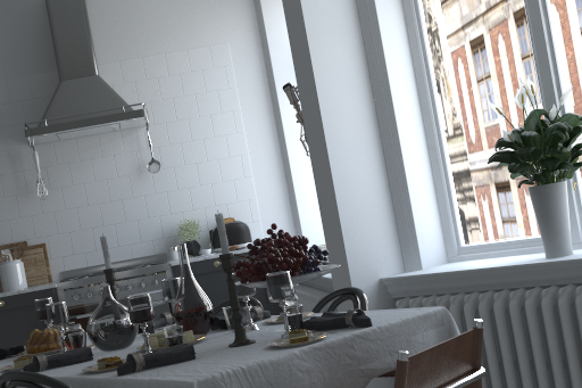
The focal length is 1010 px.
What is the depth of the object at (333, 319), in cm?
325.6
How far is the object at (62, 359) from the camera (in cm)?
357.9
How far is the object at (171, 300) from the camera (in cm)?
409.9
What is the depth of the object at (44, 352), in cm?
417.6
